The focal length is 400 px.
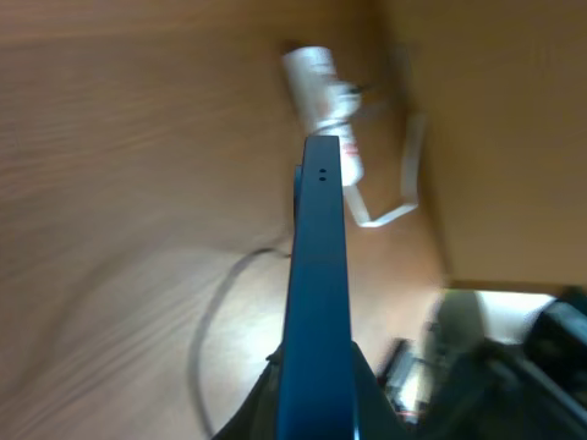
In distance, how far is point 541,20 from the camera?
686 mm

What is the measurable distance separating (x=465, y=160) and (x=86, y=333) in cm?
80.7

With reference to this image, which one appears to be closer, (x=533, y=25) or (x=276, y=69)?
(x=276, y=69)

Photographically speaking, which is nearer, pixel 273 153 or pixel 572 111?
pixel 273 153

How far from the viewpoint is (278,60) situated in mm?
545

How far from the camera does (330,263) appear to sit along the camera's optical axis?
0.298 ft

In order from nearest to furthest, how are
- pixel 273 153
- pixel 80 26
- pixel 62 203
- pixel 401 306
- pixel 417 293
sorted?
pixel 62 203, pixel 80 26, pixel 273 153, pixel 401 306, pixel 417 293

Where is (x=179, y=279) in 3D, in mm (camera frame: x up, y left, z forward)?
(-59, 111, 402)

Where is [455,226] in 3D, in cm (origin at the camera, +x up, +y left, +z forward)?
(-1.7, -40.1, 95.0)

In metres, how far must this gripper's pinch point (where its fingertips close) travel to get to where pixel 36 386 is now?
0.301

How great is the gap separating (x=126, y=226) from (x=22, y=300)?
0.095 m

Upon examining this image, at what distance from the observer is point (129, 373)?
0.357m

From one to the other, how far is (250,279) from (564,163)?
68.2cm

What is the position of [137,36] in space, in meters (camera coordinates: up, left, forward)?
(0.176, 0.148, 0.393)

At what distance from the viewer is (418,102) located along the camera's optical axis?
885 millimetres

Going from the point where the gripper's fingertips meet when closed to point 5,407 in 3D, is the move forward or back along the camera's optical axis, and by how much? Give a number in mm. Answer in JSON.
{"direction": "forward", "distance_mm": 197}

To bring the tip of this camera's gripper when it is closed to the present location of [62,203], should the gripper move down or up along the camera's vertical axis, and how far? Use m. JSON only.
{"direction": "up", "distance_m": 0.047}

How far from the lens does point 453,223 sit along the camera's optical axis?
3.114 feet

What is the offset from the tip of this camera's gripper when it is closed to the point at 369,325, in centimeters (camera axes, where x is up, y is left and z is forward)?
(-14.6, -12.3, 56.9)

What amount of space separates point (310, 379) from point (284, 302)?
1.471ft

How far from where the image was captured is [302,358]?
7.2 cm

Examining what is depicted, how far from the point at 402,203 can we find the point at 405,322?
0.781 ft

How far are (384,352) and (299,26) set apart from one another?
0.556 meters

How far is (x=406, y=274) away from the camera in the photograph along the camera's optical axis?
78.8 cm

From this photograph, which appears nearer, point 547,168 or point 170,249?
point 170,249

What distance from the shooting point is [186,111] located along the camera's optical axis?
1.399 ft

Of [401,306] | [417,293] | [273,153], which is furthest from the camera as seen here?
[417,293]
